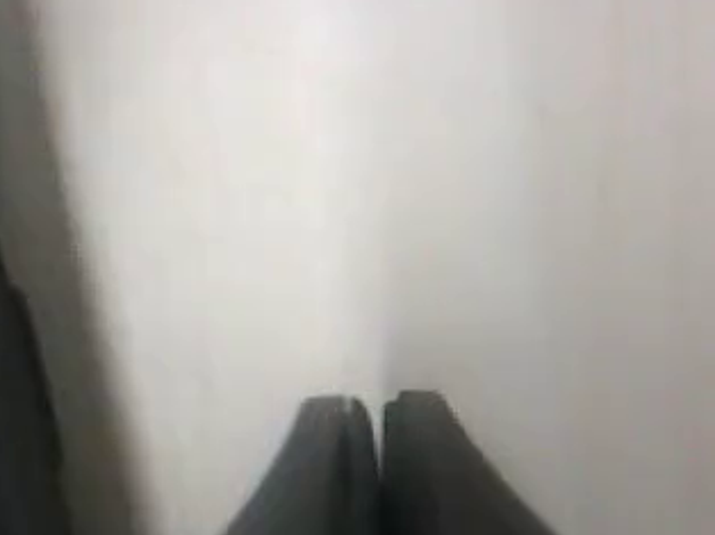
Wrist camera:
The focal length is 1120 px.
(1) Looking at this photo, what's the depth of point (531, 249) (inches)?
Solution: 6.1
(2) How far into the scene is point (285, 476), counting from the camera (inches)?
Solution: 3.8
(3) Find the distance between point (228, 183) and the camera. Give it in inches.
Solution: 6.3
